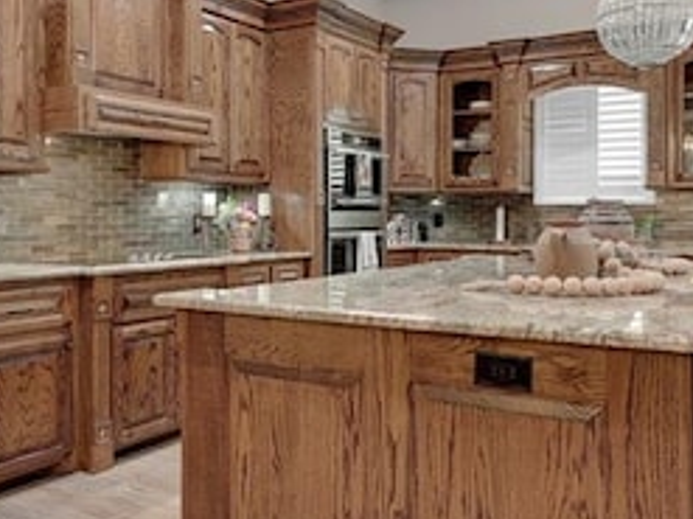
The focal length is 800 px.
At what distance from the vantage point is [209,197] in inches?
211

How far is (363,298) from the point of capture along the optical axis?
2.14 metres

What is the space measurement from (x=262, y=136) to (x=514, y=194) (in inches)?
100

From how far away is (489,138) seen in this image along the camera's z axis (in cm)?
688

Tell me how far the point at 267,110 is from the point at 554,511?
4.19 meters

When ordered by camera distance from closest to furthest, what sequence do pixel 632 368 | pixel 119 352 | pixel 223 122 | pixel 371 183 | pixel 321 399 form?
pixel 632 368 → pixel 321 399 → pixel 119 352 → pixel 223 122 → pixel 371 183

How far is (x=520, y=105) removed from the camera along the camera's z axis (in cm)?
663

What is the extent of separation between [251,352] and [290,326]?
0.15 meters

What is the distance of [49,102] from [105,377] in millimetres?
1368

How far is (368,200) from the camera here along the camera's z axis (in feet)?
19.8

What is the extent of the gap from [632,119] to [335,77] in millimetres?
2498

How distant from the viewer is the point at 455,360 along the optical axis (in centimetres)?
189

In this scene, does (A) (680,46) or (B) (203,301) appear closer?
(B) (203,301)

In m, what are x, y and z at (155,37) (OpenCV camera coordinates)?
(-1.10, -1.28, 4.47)

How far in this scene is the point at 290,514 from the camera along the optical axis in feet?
7.12

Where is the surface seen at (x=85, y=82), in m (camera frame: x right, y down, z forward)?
(-1.33, -0.90, 3.95)

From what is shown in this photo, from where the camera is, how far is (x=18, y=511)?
3318 millimetres

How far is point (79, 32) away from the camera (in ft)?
12.8

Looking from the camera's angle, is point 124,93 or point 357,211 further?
point 357,211

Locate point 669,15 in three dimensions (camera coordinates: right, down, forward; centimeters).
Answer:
(165, -127, 408)

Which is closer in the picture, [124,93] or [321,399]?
[321,399]

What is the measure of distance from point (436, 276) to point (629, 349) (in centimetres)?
113

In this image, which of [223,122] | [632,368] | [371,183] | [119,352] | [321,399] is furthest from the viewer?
[371,183]
